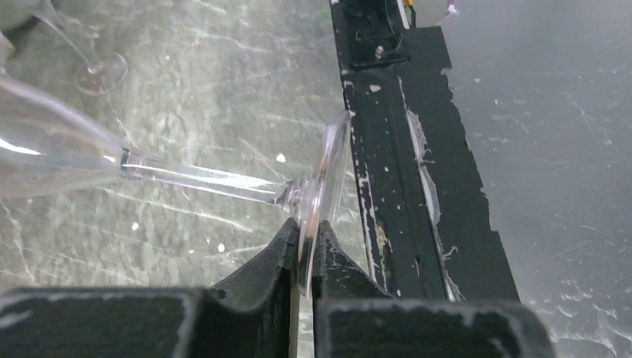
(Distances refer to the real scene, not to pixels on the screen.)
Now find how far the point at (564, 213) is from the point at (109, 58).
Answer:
Close to 54.2 cm.
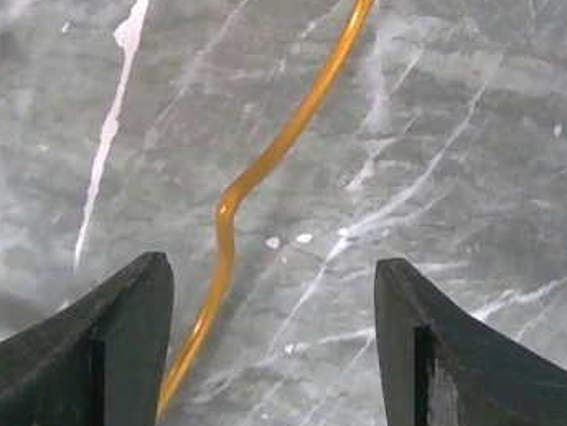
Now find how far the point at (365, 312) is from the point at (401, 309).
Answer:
Close to 12.2 cm.
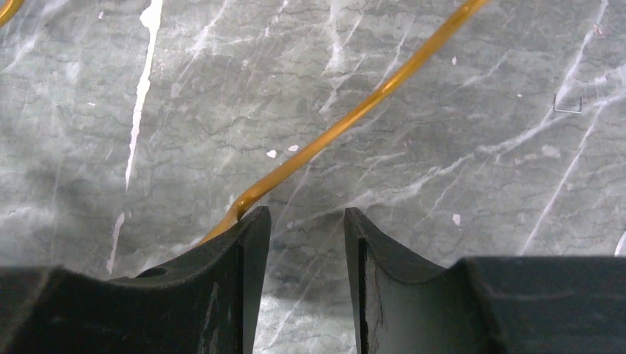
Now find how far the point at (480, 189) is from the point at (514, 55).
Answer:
Close to 6.5 cm.
